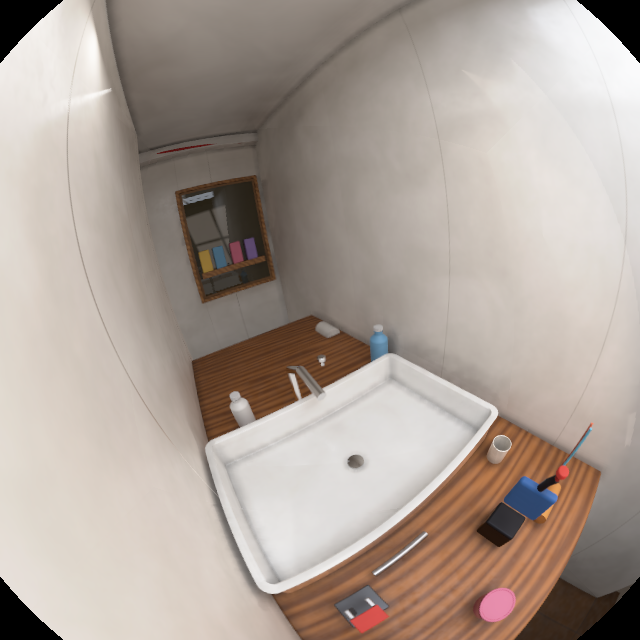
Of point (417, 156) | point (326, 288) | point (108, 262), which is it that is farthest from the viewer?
point (326, 288)

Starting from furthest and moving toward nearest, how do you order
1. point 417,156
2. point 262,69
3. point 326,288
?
point 326,288 → point 262,69 → point 417,156

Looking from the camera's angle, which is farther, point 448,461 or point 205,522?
point 448,461

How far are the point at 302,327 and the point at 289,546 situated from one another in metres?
1.428

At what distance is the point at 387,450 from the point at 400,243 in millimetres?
807

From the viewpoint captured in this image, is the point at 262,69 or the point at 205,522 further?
the point at 262,69

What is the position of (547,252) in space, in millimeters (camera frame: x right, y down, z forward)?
(639, -190, 466)

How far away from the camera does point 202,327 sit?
208.6 centimetres

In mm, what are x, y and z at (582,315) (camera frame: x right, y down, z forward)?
(737, -13, 411)

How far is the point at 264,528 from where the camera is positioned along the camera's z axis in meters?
0.533

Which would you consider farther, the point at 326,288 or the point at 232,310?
the point at 232,310

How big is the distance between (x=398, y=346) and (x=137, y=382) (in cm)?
111.4

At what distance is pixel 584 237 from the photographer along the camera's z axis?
13.70 inches

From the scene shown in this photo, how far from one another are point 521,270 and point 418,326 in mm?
538

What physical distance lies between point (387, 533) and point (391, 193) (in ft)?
3.832

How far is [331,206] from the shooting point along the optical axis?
1.269m

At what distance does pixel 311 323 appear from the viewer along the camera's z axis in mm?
1823

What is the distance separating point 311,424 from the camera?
920 millimetres

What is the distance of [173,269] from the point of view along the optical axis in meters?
1.808

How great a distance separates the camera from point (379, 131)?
0.790m

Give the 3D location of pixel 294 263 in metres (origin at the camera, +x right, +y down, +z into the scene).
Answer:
(-0.205, -0.454, 1.944)

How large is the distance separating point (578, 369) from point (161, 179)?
8.815ft

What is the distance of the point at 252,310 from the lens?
2.304m
